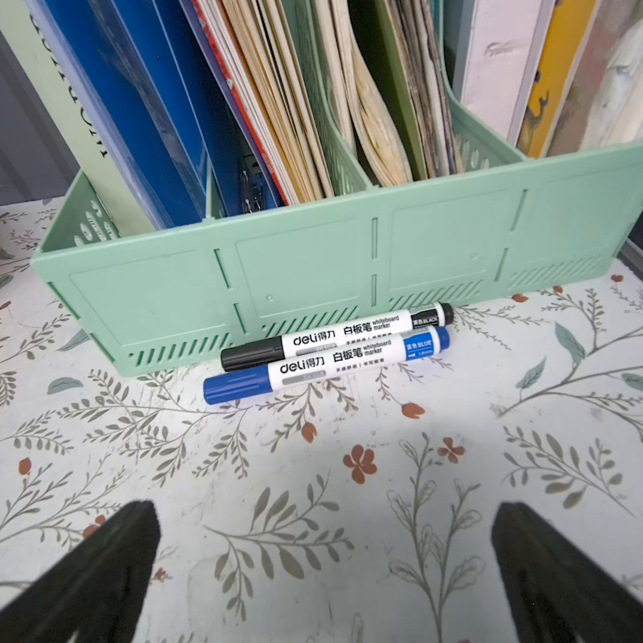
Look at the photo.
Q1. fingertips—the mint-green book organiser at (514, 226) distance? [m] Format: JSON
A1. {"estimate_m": 0.180}

